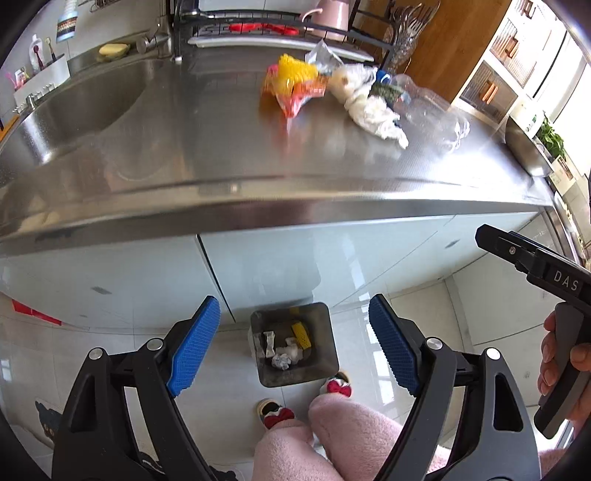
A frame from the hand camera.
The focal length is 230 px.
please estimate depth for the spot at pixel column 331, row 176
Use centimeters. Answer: Approximately 17.4 cm.
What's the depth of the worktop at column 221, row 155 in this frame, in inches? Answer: Roughly 6.5 in.
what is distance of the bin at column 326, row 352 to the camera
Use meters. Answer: It's 0.572 m away.
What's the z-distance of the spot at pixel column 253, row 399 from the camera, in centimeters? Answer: Somewhere near 70.2 cm.
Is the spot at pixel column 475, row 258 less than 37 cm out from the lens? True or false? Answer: false
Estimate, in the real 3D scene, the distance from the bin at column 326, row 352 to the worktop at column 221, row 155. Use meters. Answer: Estimated: 0.575 m.
